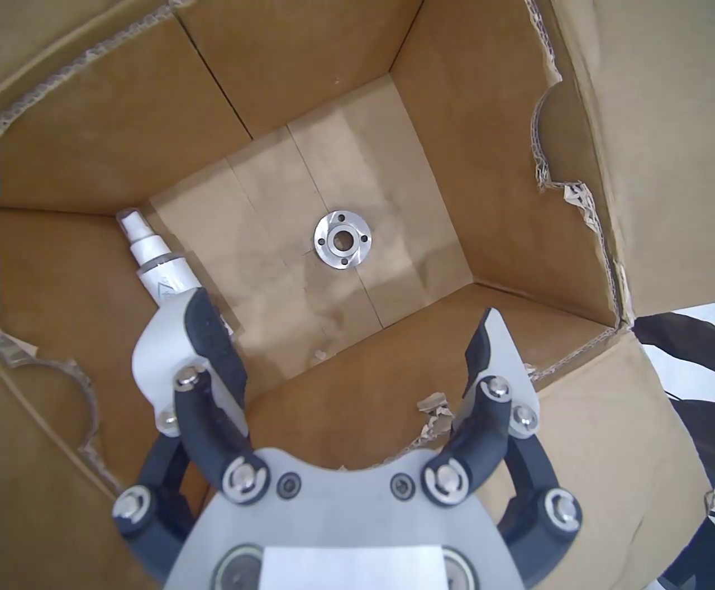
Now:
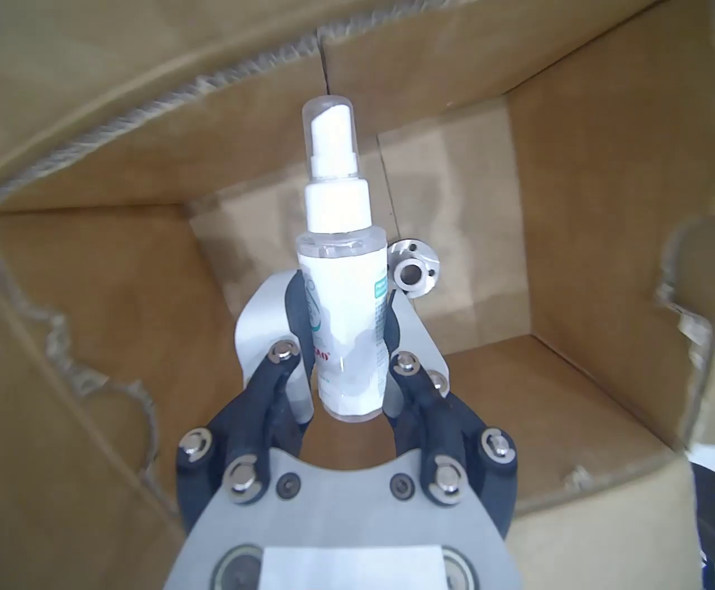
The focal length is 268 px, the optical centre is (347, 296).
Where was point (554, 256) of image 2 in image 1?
[466, 197]
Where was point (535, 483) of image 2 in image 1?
hidden
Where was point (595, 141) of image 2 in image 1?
[456, 77]
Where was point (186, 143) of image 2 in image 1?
[91, 121]
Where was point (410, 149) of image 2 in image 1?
[319, 132]
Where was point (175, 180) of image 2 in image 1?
[95, 174]
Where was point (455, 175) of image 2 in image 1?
[364, 148]
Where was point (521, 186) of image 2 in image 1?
[424, 146]
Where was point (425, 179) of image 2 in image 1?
[339, 155]
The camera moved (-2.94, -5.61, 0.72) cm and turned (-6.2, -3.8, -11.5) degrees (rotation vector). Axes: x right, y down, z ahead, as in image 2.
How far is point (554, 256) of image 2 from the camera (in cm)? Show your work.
Match in image 1: (466, 197)
Lens distortion: too large to triangulate
Depth by eye ≈ 20.9 cm
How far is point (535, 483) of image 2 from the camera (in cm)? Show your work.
Match in image 1: hidden, so can't triangulate
Depth by eye ≈ 15.1 cm
